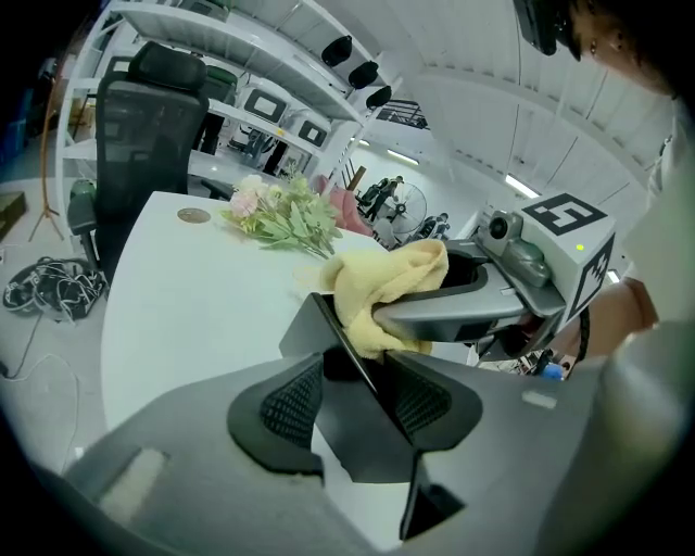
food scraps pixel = Food scraps not visible.
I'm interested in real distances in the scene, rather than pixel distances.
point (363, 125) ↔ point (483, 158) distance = 2911mm.
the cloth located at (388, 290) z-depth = 102mm.
